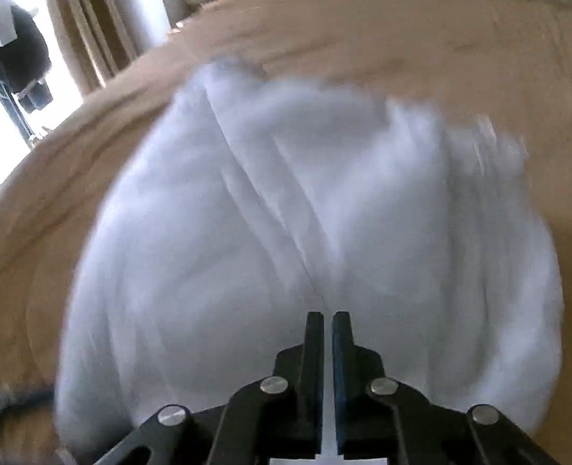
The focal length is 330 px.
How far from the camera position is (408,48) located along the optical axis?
0.512m

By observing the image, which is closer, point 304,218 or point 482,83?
point 304,218

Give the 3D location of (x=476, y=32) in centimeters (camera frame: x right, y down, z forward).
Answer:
(42.2, -46.6, 55.8)

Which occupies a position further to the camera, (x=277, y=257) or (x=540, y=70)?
(x=540, y=70)

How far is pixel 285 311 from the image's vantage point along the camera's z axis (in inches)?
5.05

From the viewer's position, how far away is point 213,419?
70 millimetres

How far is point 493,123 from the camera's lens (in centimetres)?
33.9

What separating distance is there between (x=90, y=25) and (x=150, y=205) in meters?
1.859

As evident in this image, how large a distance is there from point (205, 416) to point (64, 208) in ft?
1.487

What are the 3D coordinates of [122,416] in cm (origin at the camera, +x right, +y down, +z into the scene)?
(-9.0, 9.6, 14.0)

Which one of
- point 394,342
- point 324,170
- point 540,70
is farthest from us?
point 540,70

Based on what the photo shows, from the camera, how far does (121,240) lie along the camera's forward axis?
17.5 centimetres

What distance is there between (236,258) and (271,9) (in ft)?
3.227

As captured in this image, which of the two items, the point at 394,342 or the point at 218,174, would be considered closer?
the point at 394,342

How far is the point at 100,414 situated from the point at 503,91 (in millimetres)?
582

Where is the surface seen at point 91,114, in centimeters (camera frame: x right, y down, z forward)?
(-41.3, -24.4, 57.1)

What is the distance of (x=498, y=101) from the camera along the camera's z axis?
36.8cm

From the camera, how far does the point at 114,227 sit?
0.605 ft

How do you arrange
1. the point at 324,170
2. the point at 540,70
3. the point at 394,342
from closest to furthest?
1. the point at 394,342
2. the point at 324,170
3. the point at 540,70

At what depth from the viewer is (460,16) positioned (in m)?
0.641

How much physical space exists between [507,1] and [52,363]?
59.80 inches

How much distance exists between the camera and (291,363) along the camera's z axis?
91 mm

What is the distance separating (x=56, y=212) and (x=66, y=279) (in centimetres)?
14.0
